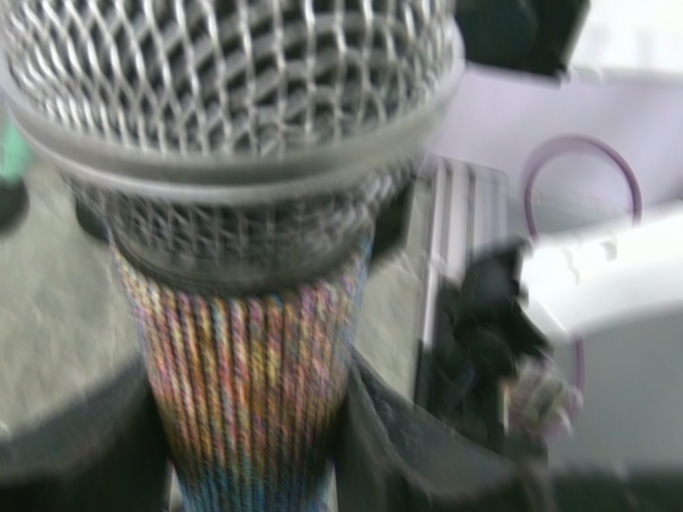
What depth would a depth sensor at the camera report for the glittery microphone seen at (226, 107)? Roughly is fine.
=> 5 cm, roughly.
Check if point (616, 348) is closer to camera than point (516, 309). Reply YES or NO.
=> NO
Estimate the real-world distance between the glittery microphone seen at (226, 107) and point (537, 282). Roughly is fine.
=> That's roughly 41 cm.
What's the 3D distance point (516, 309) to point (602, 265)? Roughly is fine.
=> Around 7 cm.
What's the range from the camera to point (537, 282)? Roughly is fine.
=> It's roughly 43 cm from the lens.
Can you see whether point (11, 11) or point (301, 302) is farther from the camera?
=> Probably point (301, 302).
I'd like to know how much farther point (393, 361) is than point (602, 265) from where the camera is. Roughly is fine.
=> Point (393, 361) is farther by 16 cm.
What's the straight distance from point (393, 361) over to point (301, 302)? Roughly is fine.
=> It's about 50 cm.
